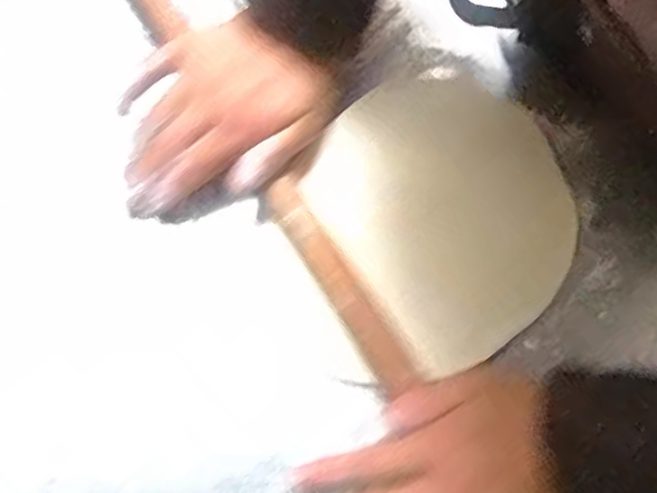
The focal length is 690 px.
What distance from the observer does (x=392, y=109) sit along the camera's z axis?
47.2 centimetres

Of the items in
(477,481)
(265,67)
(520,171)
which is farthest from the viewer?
(520,171)

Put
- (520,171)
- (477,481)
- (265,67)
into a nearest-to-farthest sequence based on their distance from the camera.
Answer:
1. (477,481)
2. (265,67)
3. (520,171)

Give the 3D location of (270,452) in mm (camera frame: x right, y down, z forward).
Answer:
(-36, 126, 423)

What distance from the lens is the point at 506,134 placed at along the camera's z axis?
0.482 meters

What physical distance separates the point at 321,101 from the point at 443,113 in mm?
95

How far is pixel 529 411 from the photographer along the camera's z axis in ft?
1.267

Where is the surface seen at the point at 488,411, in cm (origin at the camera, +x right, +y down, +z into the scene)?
(9.0, 9.3, 38.9)

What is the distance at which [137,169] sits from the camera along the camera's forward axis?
0.437 m

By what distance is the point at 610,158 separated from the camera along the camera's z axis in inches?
18.72

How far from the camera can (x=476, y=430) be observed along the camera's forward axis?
387 millimetres

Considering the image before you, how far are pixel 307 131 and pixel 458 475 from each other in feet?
0.731

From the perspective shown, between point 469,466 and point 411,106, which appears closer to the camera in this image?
point 469,466

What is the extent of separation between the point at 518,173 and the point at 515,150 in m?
0.017

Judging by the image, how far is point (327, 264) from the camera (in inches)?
16.86

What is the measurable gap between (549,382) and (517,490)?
0.204 feet

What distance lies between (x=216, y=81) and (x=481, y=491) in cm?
28.6

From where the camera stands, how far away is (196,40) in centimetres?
43.0

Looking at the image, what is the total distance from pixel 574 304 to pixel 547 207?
0.068m

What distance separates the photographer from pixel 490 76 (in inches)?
19.31

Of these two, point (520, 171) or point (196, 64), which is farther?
point (520, 171)

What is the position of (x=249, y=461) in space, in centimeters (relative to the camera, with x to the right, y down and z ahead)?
(-4.8, 13.1, 42.2)
